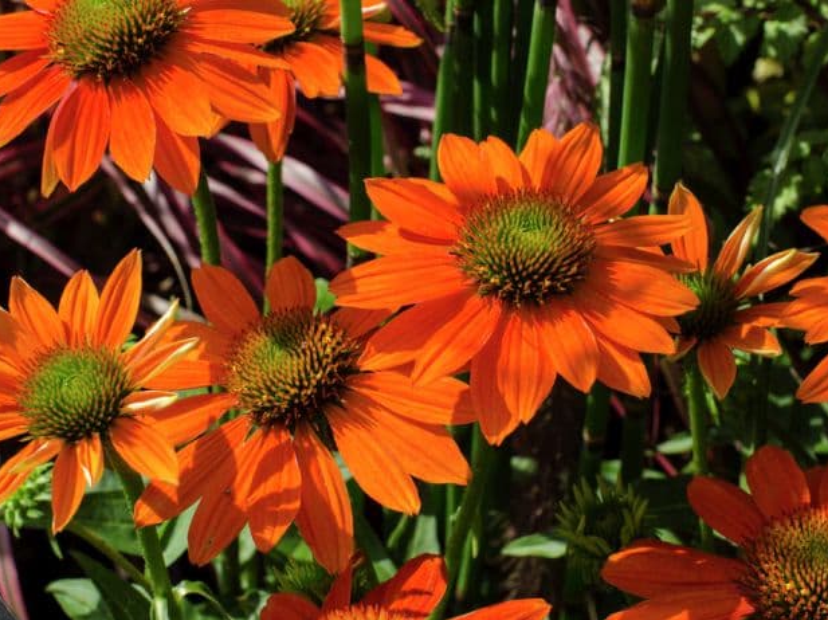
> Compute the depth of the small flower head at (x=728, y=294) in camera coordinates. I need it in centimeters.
Approx. 53.8 cm.
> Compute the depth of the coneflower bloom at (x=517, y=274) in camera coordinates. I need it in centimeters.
Approx. 49.4 cm.
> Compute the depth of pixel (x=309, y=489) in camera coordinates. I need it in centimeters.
Approx. 49.2 cm.
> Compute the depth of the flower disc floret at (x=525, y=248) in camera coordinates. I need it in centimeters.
Approx. 49.1 cm.
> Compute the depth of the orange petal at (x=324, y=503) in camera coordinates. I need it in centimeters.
Approx. 48.8 cm.
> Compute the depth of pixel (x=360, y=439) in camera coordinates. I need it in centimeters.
Approx. 49.6 cm.
